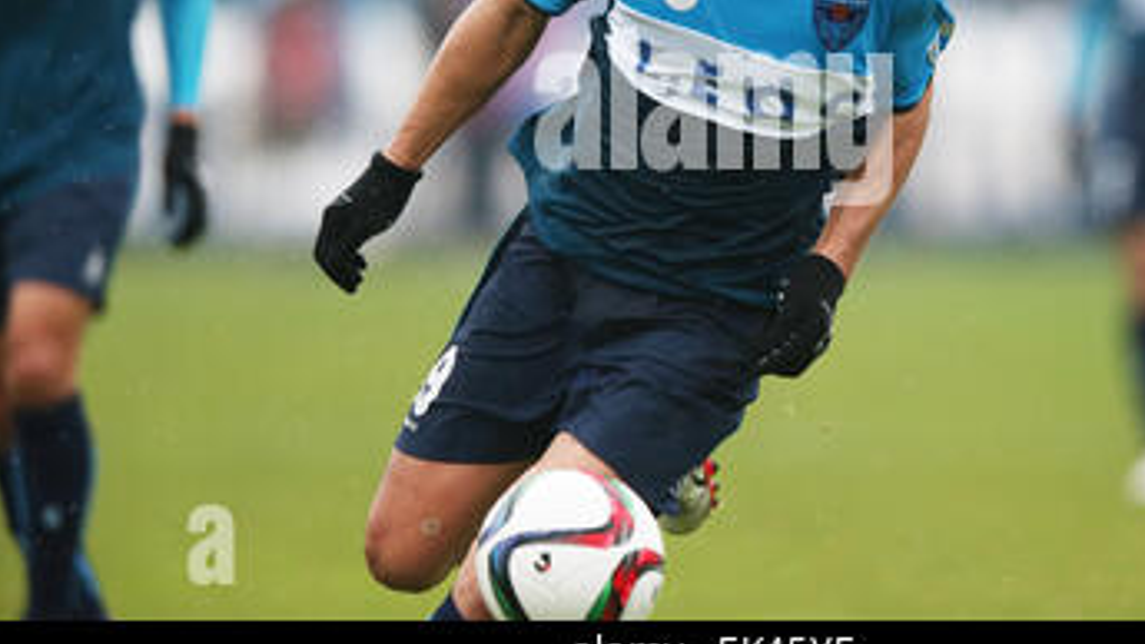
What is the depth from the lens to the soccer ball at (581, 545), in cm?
877.3
